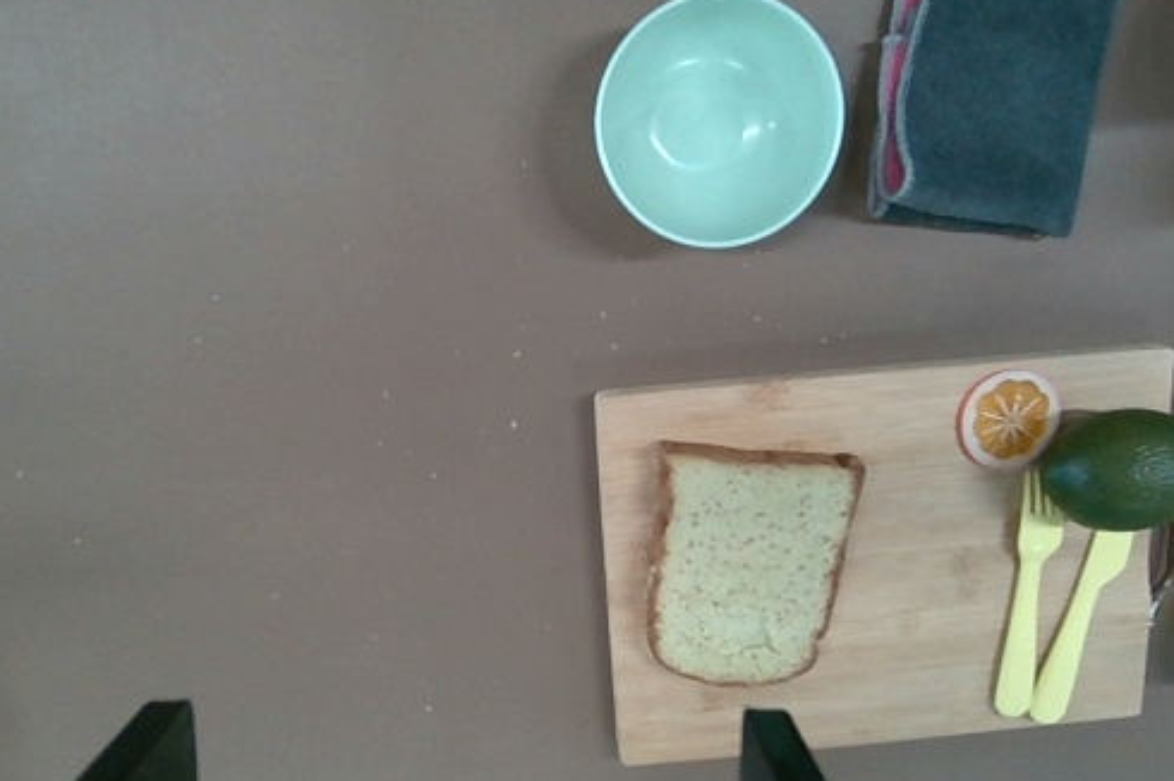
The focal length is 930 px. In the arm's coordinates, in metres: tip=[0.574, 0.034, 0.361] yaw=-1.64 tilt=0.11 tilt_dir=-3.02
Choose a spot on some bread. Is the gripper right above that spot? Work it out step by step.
Bread: pixel (748, 549)
Spot straight below the gripper: (498, 355)
Offset right in the picture ≈ 0.139 m
Offset up in the picture ≈ -0.107 m
Picture right, in the arm's axes = (cos(yaw), sin(yaw)) = (cos(-1.64), sin(-1.64)) = (-0.069, -0.998)
Picture up, in the arm's axes = (-sin(yaw), cos(yaw)) = (0.998, -0.069)
Move = offset right × picture right + offset up × picture up = 0.139 × (-0.069, -0.998) + (-0.107) × (0.998, -0.069) = (-0.116, -0.131) m
New position = tip + move = (0.574, 0.034) + (-0.116, -0.131) = (0.458, -0.097) m
Length of the move = √((-0.116)² + (-0.131)²) = 0.175 m
Lined up (within 0.02 m)? 0.175 ≥ 0.02, so no
